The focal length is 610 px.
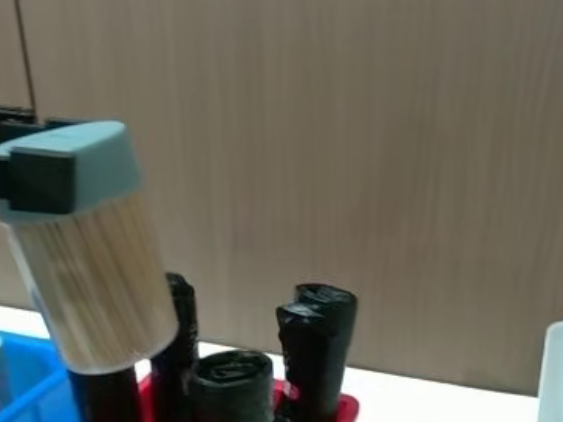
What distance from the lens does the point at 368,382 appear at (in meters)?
0.618

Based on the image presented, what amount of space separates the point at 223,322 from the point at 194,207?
0.135 meters

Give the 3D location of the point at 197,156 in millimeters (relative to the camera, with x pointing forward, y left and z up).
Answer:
(644, 87, 55)

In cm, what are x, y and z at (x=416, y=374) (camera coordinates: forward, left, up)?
(62.3, -14.2, -17.2)

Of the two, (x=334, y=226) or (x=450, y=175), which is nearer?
(x=450, y=175)

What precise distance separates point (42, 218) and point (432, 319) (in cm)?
47.9

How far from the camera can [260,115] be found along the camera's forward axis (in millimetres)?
607

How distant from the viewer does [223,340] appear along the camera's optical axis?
2.279 ft

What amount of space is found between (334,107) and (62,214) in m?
0.421

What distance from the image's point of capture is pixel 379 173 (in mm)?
581

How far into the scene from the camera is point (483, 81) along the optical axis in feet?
1.737

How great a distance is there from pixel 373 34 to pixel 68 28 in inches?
12.61

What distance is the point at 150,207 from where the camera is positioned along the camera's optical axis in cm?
67.9

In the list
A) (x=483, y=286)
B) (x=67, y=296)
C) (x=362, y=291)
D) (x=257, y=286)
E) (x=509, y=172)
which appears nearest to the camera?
(x=67, y=296)

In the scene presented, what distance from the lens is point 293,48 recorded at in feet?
1.901

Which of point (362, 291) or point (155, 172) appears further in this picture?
point (155, 172)

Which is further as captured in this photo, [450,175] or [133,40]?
[133,40]

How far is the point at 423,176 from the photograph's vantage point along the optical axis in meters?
0.568

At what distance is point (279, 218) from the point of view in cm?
63.0

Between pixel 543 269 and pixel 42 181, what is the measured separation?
1.598ft

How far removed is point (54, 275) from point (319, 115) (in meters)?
0.415

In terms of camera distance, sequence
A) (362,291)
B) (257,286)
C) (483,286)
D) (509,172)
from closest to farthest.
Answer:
(509,172) < (483,286) < (362,291) < (257,286)

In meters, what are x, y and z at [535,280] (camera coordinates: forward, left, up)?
(0.556, -0.237, -0.065)
